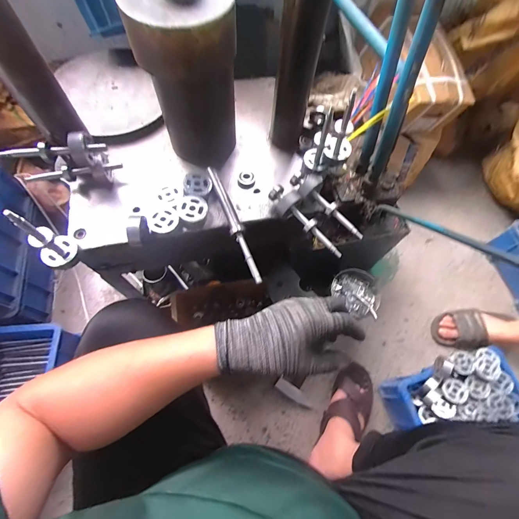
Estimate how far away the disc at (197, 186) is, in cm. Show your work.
Edge pixels: (183, 184), (212, 184)
Actual span ≈ 5.3 cm
Apparent span = 212 - 183 = 29 px
Focal length ≈ 290 px
Distance = focal length * actual span / apparent span = 290 * 5.3 / 29 = 53.0 cm
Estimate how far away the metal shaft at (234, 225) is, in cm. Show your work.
Edge pixels: (212, 168), (257, 284)
Actual span ≈ 21.9 cm
Apparent span = sqrt((257 - 212)^2 + (284 - 168)^2) = 124 px
Distance = focal length * actual span / apparent span = 290 * 21.9 / 124 = 51.2 cm
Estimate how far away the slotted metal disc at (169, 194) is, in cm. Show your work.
Edge pixels: (157, 191), (181, 197)
Actual span ≈ 4.4 cm
Apparent span = sqrt((181 - 157)^2 + (197 - 191)^2) = 25 px
Distance = focal length * actual span / apparent span = 290 * 4.4 / 25 = 51.0 cm
